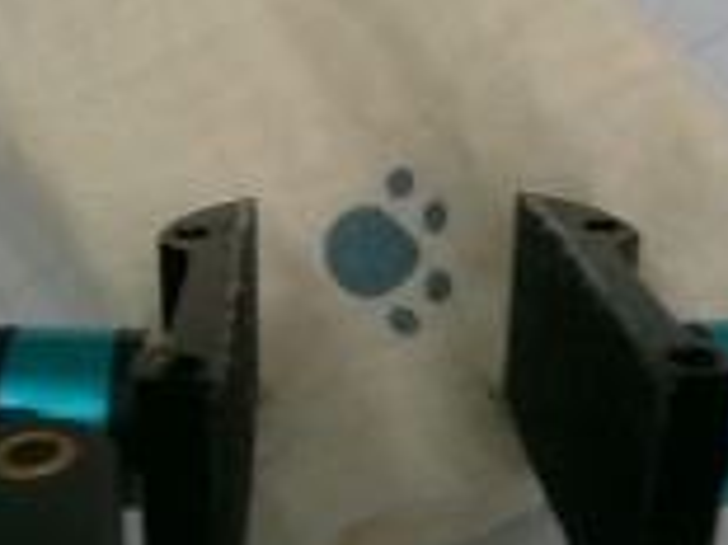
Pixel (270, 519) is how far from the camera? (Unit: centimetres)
9.5

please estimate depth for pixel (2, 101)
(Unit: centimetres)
12.6

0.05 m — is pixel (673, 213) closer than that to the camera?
no

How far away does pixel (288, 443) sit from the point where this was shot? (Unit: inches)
3.8

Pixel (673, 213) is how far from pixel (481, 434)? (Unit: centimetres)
3.0

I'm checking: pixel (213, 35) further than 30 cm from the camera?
no

